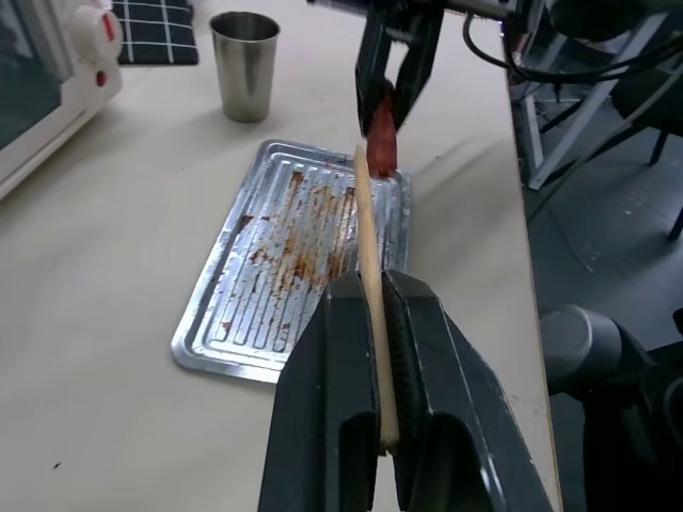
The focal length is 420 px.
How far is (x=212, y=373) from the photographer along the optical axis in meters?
0.234

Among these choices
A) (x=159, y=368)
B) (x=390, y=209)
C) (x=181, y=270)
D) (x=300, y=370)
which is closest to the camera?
(x=300, y=370)

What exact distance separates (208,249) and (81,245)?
0.273 ft

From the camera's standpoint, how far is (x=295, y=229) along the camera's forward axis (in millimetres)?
317

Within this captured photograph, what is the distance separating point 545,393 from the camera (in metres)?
0.264

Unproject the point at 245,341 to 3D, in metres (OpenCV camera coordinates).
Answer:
(-0.053, 0.050, 0.251)

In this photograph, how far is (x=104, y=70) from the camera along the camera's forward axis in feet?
1.101

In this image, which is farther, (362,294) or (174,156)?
(174,156)

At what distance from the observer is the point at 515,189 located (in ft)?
1.300

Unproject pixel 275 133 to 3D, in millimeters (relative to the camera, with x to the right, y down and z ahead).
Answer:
(-57, -119, 399)

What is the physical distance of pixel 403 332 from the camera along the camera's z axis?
0.235ft

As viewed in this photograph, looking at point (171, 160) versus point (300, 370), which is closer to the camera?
point (300, 370)

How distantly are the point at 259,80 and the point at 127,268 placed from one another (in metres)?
0.208

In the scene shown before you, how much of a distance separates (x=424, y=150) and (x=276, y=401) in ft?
1.266

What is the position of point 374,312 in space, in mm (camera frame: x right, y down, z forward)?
(8, 11, 85)

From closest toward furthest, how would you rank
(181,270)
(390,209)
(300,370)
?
(300,370) < (181,270) < (390,209)

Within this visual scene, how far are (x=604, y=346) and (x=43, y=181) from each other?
52.0 centimetres

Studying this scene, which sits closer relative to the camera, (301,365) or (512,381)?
(301,365)

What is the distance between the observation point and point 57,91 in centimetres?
29.2

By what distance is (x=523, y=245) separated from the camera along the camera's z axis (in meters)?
0.345

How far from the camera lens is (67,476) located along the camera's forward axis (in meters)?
0.193

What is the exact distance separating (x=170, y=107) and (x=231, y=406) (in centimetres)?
30.6

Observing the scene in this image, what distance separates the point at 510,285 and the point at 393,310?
0.265 meters
